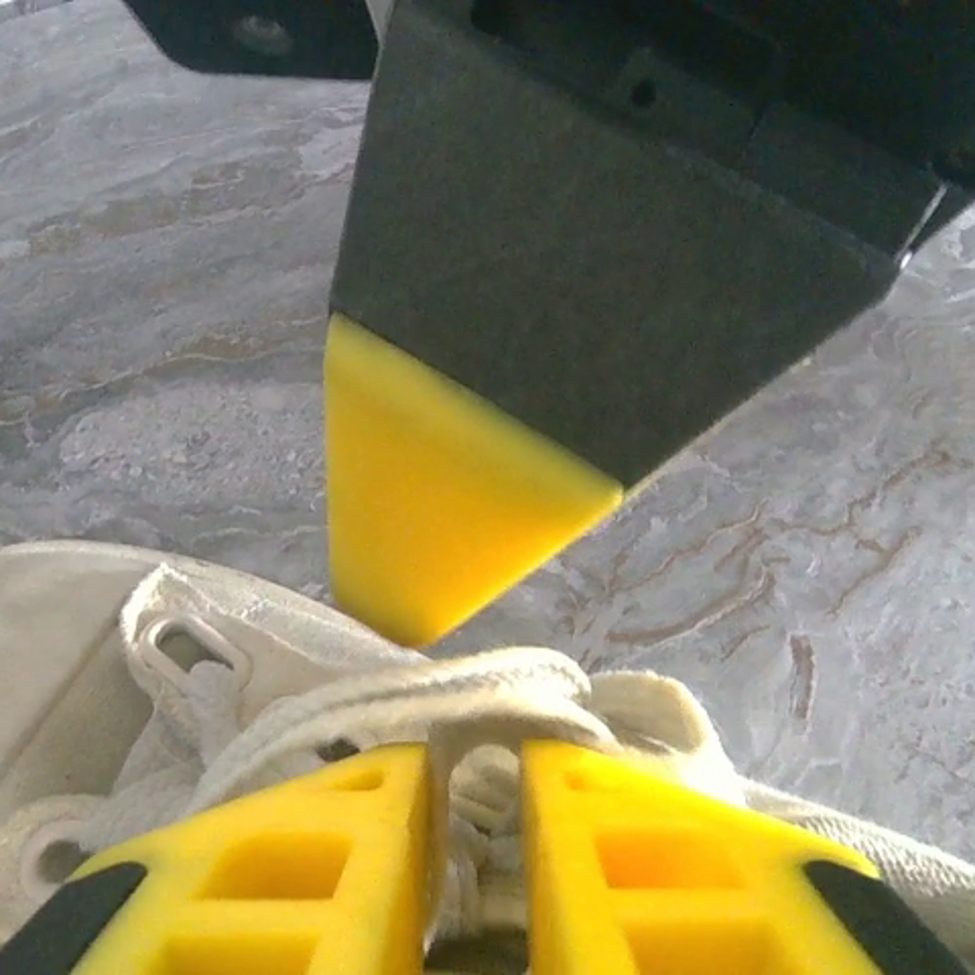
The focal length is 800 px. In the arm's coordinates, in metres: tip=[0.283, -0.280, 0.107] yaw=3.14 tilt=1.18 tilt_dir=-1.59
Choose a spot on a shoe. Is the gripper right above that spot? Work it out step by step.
Shoe: pixel (61, 699)
Going straight down, the gripper lands at: (469, 832)
Offset right in the image ≈ -0.070 m
Offset up in the image ≈ 0.029 m
Image right, in the arm's axes = (cos(yaw), sin(yaw)) = (cos(3.14), sin(3.14)) = (-1.000, 0.002)
Image up, in the arm's axes = (-sin(yaw), cos(yaw)) = (-0.002, -1.000)
Move = offset right × image right + offset up × image up = -0.070 × (-1.000, 0.002) + 0.029 × (-0.002, -1.000) = (0.070, -0.029) m
Goal = tip + move = (0.283, -0.280) + (0.070, -0.029) = (0.353, -0.309) m
Length of the move = √(0.070² + (-0.029)²) = 0.076 m
Lined up (within 0.02 m)? 0.076 ≥ 0.02, so no
